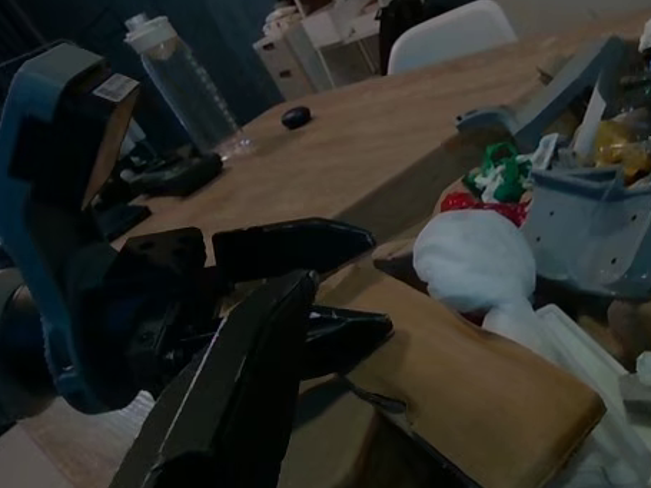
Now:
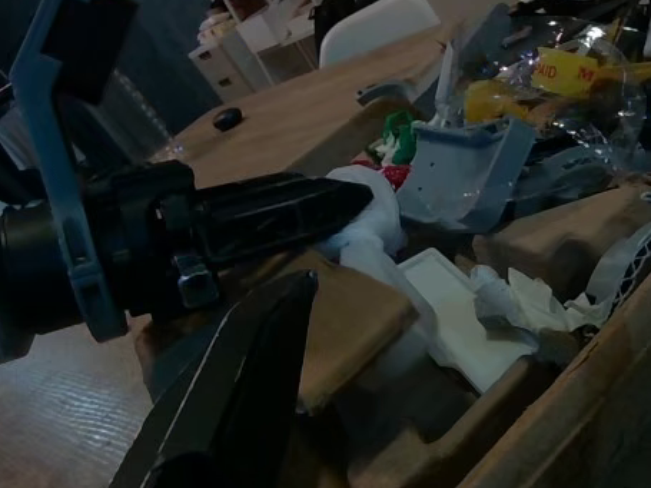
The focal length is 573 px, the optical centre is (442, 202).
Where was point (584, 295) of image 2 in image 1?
out of view
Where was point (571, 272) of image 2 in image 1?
out of view
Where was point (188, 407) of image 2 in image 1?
on the gripper
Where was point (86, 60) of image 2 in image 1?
moved
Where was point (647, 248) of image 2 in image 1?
out of view
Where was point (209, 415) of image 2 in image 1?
on the gripper
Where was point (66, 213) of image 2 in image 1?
moved
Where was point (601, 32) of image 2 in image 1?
out of view
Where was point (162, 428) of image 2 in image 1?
on the gripper
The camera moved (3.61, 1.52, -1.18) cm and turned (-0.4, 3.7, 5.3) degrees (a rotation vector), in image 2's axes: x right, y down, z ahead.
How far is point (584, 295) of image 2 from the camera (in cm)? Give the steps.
Same point in image 1: out of view, so can't triangulate
Depth by eye ≈ 16.5 cm
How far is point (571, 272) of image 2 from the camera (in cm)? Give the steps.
Same point in image 1: out of view, so can't triangulate
Depth by eye ≈ 17.6 cm
